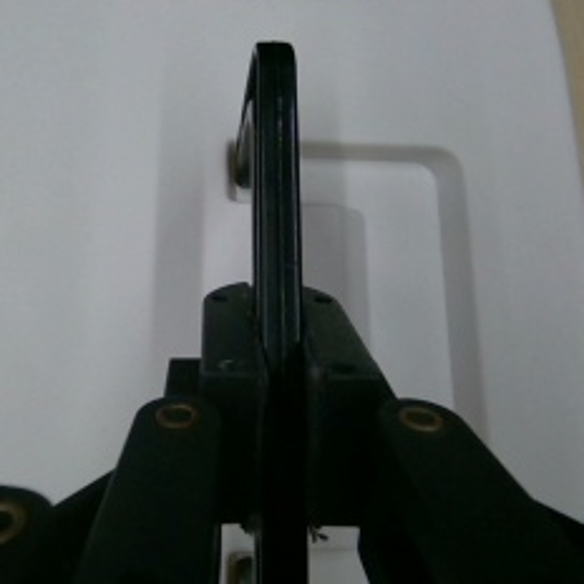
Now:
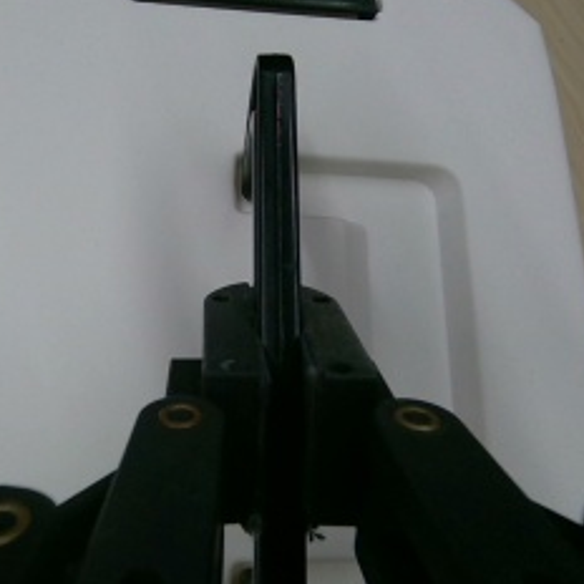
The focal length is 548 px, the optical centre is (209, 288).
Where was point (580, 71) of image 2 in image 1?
out of view
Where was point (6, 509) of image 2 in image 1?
on the gripper
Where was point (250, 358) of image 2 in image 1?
on the gripper
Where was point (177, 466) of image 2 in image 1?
on the gripper
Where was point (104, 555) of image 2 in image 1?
on the gripper
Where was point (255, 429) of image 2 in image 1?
on the gripper
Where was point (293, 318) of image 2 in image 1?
on the gripper
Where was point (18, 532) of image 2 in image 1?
on the gripper
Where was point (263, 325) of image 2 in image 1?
on the gripper
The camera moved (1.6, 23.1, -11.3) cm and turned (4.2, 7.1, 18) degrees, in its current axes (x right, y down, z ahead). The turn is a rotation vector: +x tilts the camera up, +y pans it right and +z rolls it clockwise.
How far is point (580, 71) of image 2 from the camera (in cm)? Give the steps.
In image 1: out of view, so can't triangulate
Depth by eye: about 40.7 cm
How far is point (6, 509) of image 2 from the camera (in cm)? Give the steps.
In image 1: it moves with the camera, so can't triangulate
Depth by eye: about 5.9 cm
